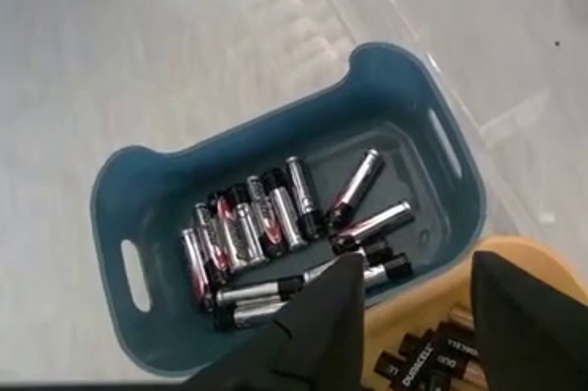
After turning this image 90 degrees to the right, is the orange tray at (412,313) in the bottom or top half?
a: bottom b: top
Answer:
a
If someone blew on the orange tray at (412,313) from the side facing away from the middle of the photo, which way would it drift in the image, left or right?
a: left b: right
Answer:
a
